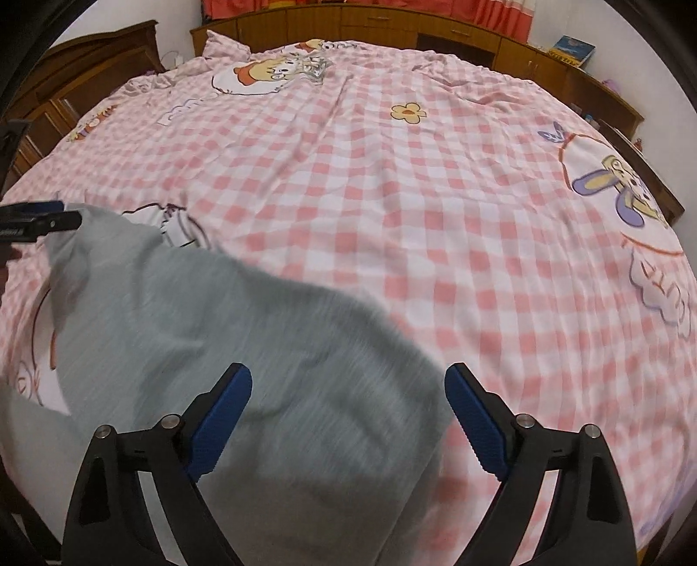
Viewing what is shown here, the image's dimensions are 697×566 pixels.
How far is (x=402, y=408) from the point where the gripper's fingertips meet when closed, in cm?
3.9

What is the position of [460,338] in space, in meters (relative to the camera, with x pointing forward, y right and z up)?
(0.171, 0.076, -0.031)

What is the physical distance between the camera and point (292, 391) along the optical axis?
0.533ft

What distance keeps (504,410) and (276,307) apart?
15.2 centimetres

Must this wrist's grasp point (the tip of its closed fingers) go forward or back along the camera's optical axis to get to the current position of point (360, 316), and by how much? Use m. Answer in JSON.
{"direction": "forward", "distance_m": 0.030}

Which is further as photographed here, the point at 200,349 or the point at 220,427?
the point at 200,349

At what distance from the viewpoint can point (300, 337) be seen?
173 millimetres

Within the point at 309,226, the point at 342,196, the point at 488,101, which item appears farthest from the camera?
the point at 488,101

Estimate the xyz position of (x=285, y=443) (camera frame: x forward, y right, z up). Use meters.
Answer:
(0.146, -0.040, -0.094)

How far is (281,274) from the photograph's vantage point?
0.608ft

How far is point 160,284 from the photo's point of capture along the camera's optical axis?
0.190m

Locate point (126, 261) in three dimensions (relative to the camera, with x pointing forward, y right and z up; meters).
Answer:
(0.199, -0.223, 0.032)

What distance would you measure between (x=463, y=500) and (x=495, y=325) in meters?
0.125

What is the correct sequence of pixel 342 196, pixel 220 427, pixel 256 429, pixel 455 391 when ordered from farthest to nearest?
1. pixel 342 196
2. pixel 256 429
3. pixel 455 391
4. pixel 220 427

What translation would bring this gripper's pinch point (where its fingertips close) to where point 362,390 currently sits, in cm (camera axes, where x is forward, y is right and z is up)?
(1.8, 0.7, -2.0)

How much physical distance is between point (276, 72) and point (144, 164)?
348 mm

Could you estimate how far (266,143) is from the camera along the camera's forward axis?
26.9 cm

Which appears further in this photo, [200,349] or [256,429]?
[200,349]

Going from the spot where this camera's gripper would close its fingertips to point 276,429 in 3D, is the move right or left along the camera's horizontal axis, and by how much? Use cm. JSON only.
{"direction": "left", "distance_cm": 4.8}

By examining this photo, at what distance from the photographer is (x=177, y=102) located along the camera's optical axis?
1.237 ft

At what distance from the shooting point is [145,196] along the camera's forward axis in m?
0.257

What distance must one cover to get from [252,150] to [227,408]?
28.1cm

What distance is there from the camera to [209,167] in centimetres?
25.3

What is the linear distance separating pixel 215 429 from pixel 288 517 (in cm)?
9.7

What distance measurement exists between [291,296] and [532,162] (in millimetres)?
357

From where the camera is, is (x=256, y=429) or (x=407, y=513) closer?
(x=407, y=513)

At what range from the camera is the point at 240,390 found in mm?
99
